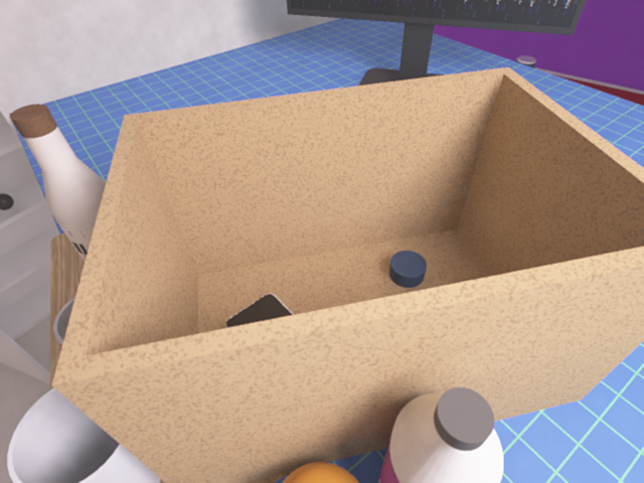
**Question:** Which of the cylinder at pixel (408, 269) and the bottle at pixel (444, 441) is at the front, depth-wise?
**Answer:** the bottle

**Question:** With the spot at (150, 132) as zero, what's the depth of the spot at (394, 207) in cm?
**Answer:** 13.5 centimetres

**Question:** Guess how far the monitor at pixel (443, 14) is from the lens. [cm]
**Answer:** 73.1 centimetres

